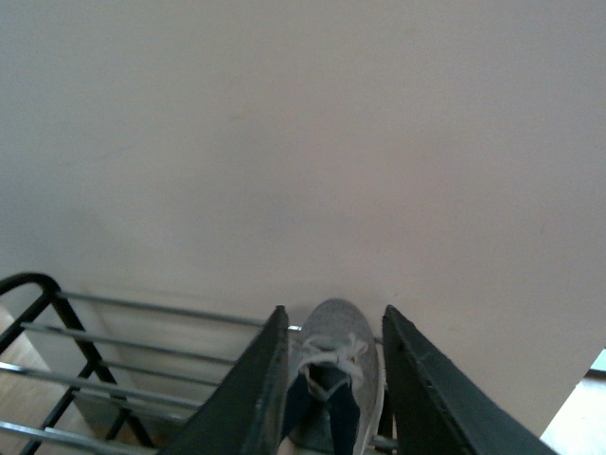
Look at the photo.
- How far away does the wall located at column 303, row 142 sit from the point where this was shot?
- 379 mm
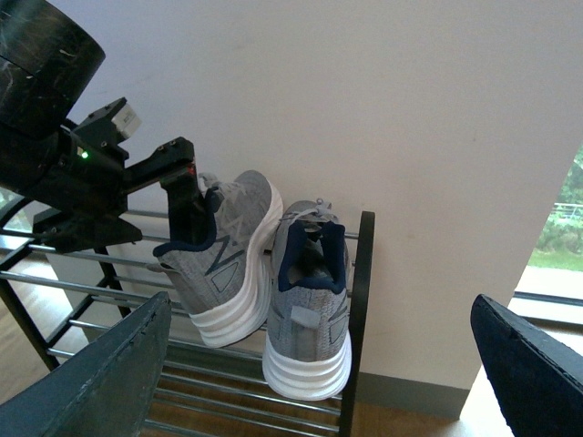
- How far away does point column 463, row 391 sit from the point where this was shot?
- 767 mm
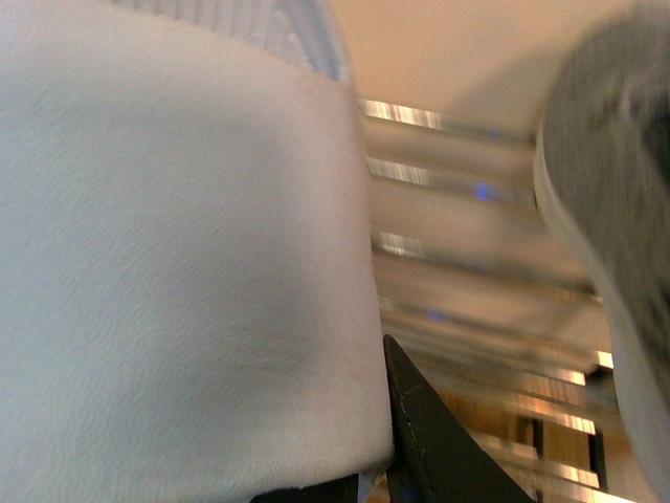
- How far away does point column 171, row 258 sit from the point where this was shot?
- 63 mm
